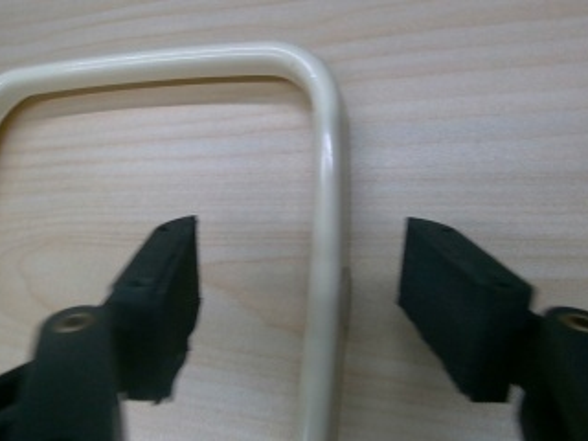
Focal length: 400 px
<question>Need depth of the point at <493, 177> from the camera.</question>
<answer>Approximately 12.7cm.</answer>
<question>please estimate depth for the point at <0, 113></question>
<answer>Roughly 16.7cm.</answer>
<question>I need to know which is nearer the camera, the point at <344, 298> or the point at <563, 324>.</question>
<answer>Closer: the point at <563, 324></answer>
